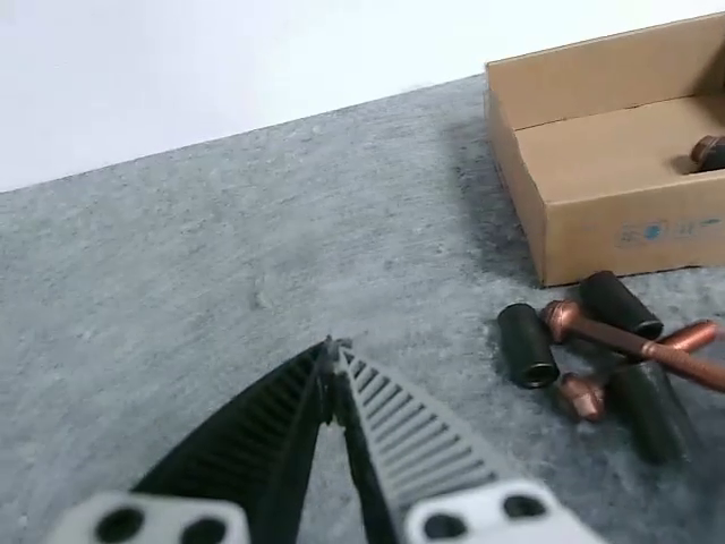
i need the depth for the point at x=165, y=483 0.081 metres.
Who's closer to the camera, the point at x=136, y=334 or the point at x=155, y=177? The point at x=136, y=334.
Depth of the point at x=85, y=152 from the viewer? 0.466 metres.
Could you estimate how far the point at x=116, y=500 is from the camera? 0.075 metres.
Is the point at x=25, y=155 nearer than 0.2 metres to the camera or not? No.
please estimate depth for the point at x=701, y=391 0.197 metres.
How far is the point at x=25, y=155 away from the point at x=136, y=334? 0.281 metres.
